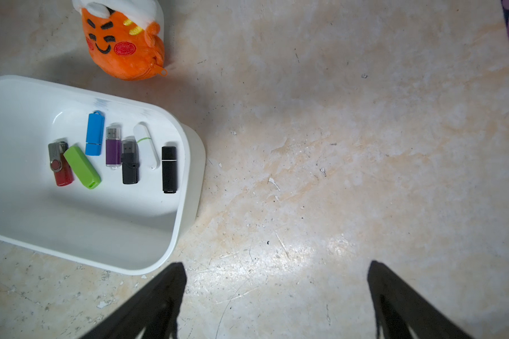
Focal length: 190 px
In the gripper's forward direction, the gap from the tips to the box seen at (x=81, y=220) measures 13.0 centimetres.
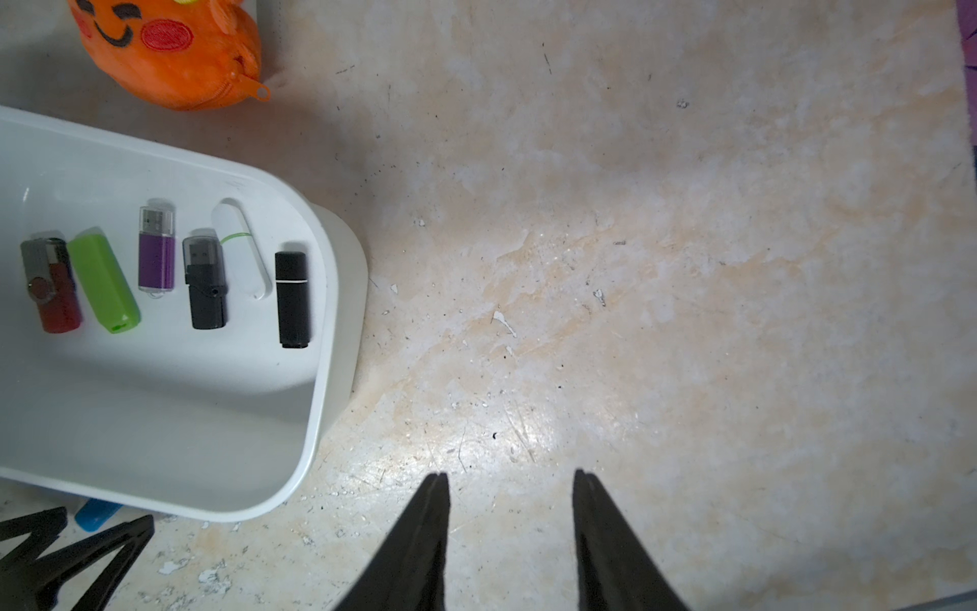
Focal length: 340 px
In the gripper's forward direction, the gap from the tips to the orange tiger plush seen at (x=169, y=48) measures 13.3 centimetres.
